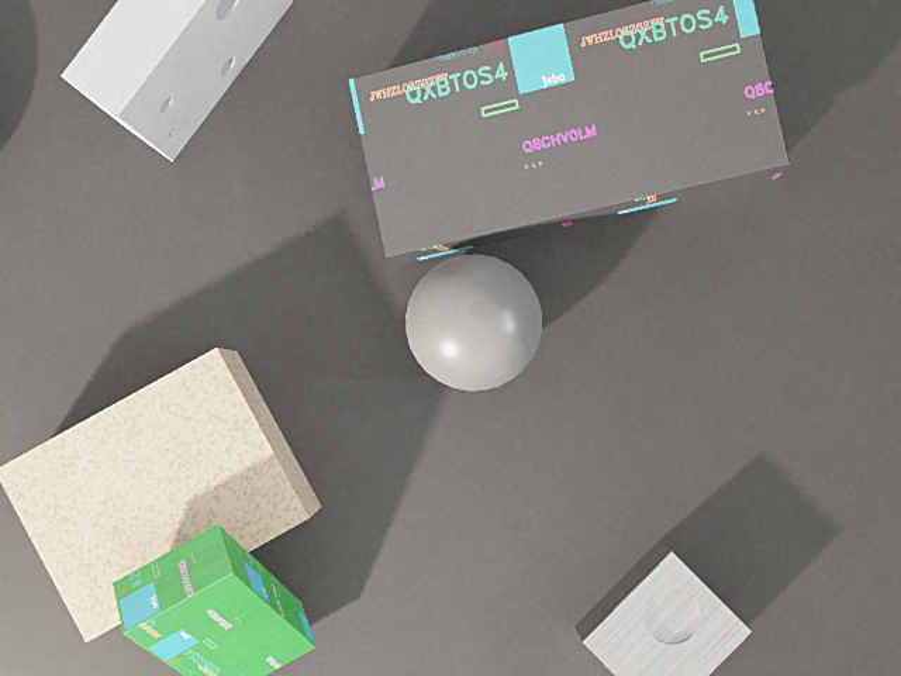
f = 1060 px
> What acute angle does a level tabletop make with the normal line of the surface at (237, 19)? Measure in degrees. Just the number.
0
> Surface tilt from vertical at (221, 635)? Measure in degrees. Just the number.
38
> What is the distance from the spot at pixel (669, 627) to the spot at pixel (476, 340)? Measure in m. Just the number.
0.17
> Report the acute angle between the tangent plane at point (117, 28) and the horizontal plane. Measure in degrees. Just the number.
0
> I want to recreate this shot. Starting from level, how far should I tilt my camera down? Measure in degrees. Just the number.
87
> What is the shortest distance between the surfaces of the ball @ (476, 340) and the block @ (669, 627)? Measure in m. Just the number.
0.11
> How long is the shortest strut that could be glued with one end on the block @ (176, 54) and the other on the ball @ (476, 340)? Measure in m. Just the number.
0.14
